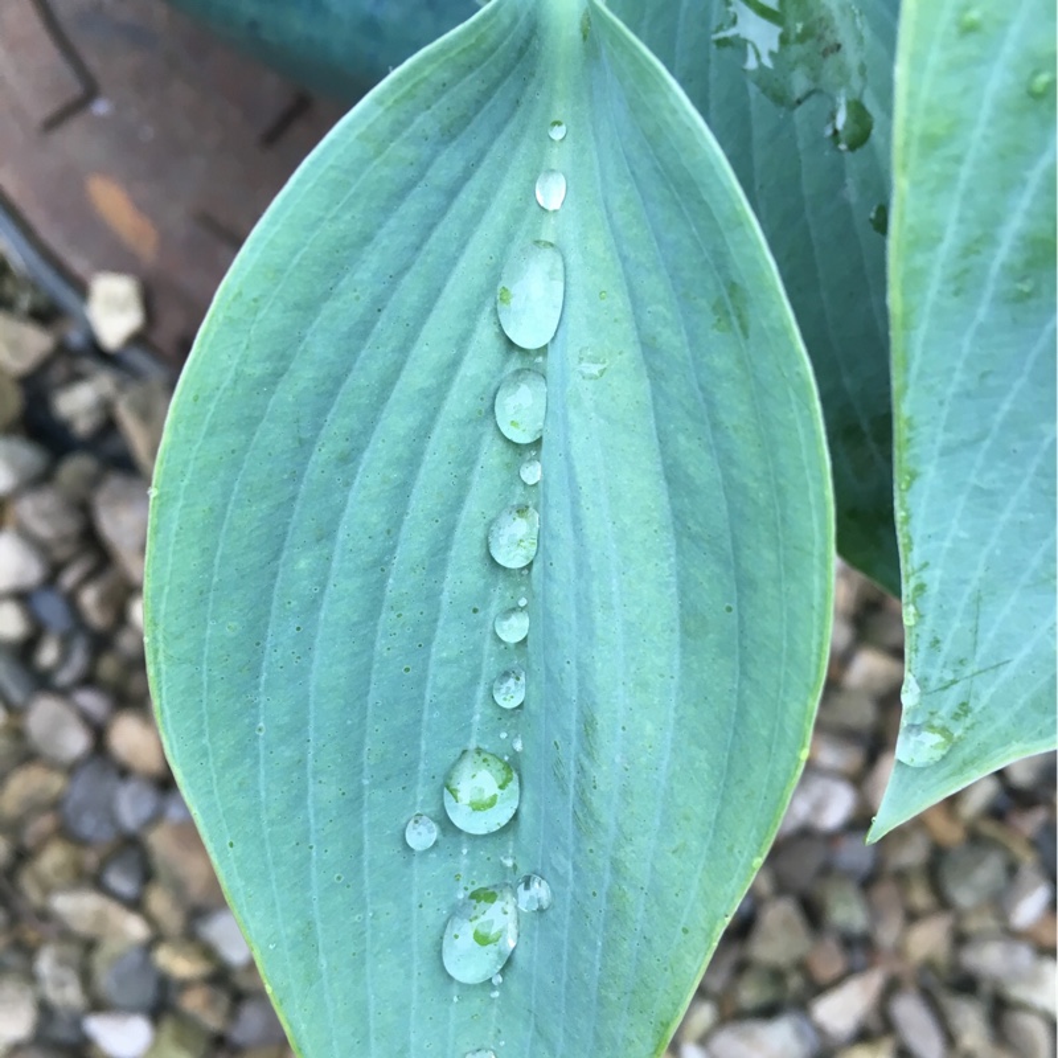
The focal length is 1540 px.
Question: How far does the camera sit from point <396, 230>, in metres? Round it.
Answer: 0.15 m

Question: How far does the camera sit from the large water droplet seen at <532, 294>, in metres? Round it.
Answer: 0.15 m

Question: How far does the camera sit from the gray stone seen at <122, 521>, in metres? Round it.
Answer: 0.30 m

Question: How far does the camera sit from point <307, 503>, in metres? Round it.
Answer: 0.15 m

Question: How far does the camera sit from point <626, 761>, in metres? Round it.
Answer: 0.16 m

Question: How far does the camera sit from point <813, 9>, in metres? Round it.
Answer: 0.17 m

